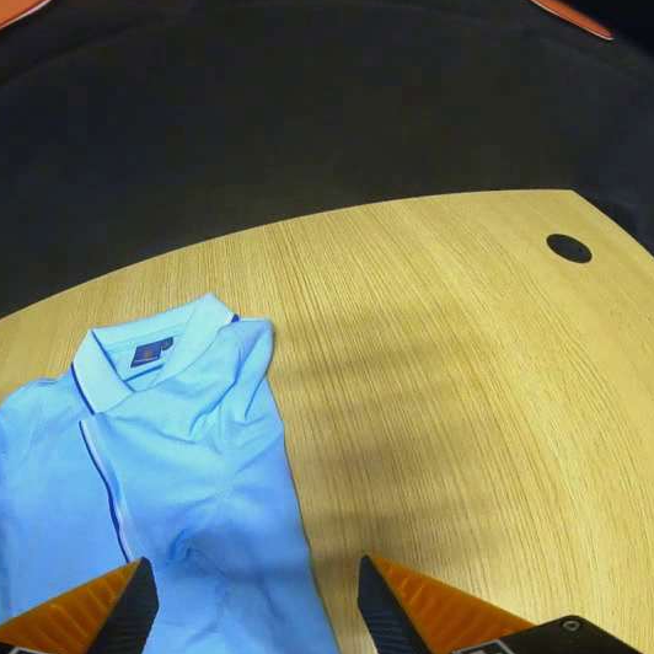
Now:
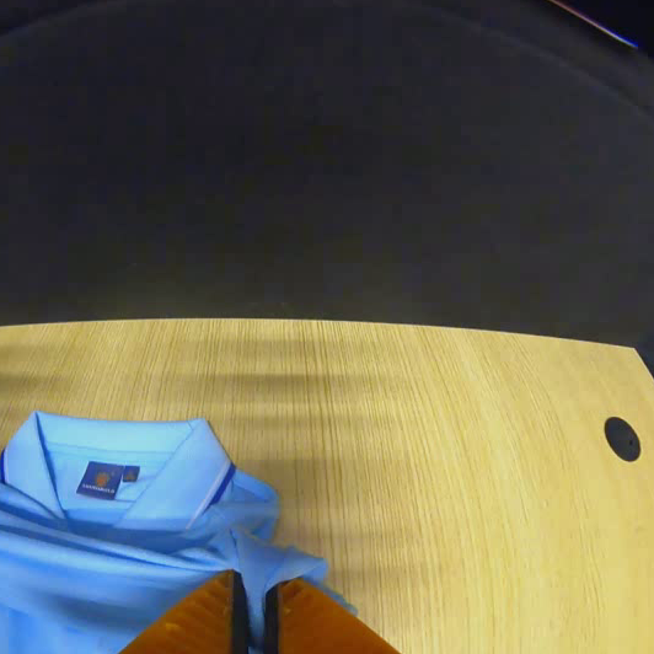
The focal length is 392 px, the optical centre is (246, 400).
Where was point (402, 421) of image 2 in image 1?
[359, 265]
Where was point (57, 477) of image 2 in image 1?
[115, 364]
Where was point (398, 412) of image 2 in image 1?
[355, 260]
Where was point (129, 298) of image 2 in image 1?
[136, 241]
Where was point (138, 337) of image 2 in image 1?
[152, 268]
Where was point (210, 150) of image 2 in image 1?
[154, 124]
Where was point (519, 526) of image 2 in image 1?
[480, 315]
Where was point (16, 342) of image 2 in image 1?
[60, 301]
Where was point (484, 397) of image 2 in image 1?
[427, 238]
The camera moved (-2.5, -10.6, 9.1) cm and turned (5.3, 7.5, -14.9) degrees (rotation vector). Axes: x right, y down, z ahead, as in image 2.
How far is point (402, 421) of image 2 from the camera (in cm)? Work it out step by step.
Same point in image 1: (359, 265)
Lens distortion: too large to triangulate
Depth by eye ≈ 28.1 cm
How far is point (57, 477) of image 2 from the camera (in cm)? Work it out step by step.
Same point in image 1: (115, 364)
Lens distortion: too large to triangulate
Depth by eye ≈ 25.1 cm
